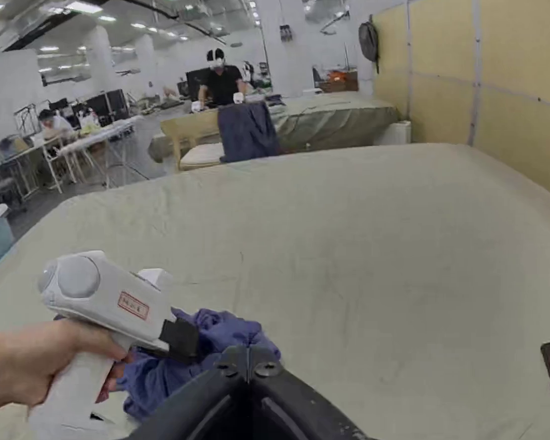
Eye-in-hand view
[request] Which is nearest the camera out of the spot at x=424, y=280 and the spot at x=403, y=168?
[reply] The spot at x=424, y=280.
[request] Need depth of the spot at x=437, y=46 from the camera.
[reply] About 62.7 inches.
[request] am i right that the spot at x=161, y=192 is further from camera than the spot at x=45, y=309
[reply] Yep.
